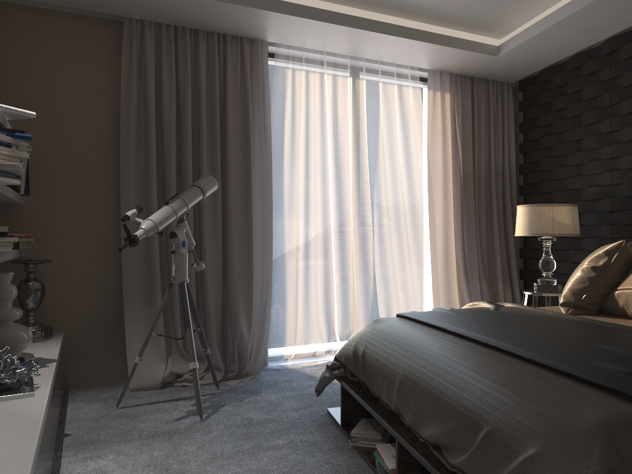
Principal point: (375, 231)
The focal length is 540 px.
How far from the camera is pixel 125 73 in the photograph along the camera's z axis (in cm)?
369

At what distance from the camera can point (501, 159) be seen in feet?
17.1

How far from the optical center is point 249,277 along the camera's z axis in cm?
392

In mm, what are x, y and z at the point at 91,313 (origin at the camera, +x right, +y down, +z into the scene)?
(-1915, 553, 3651)

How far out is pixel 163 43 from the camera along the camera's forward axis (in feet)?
12.4

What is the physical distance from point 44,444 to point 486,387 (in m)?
1.56

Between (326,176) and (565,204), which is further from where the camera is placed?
(326,176)

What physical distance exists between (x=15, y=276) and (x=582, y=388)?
3460mm

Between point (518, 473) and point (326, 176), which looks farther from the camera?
point (326, 176)

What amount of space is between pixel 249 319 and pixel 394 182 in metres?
1.71

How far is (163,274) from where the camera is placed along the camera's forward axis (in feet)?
12.5

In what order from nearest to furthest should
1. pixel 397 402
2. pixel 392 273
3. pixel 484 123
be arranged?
pixel 397 402 < pixel 392 273 < pixel 484 123

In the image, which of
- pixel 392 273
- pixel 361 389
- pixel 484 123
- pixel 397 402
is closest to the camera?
pixel 397 402

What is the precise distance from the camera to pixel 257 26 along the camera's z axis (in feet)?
12.6

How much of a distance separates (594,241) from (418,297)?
5.07 ft

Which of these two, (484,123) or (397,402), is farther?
(484,123)

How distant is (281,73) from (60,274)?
213 cm

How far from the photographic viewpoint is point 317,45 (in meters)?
4.25

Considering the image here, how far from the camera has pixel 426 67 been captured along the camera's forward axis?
4.79 meters

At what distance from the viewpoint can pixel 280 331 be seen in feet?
13.8

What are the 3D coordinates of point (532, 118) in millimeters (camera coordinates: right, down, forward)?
(1445, -1041, 4984)

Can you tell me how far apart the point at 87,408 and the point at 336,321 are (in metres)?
1.85

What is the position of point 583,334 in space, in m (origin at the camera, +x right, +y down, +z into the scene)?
(0.79, 0.39, 2.07)
